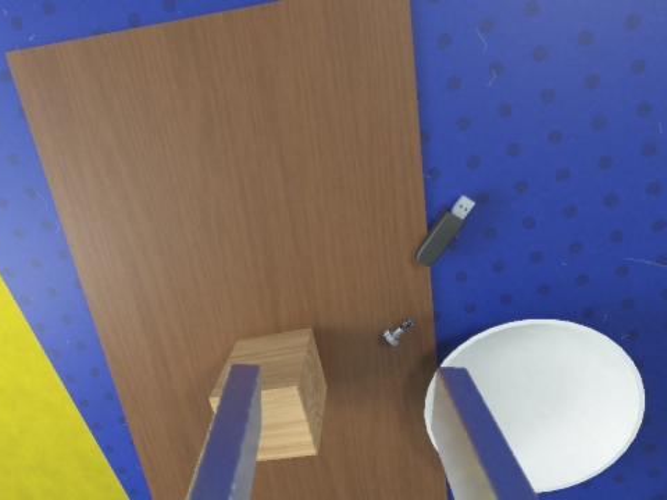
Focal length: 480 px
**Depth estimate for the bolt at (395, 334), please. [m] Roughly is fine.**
roughly 0.32 meters

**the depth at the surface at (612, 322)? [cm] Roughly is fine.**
roughly 32 centimeters

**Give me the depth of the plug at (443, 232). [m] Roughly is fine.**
roughly 0.29 meters

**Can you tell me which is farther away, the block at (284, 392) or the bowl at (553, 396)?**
the bowl

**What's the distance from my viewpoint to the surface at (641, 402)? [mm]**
roughly 304 millimeters

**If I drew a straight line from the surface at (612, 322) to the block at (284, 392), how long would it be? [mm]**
roughly 216 millimeters

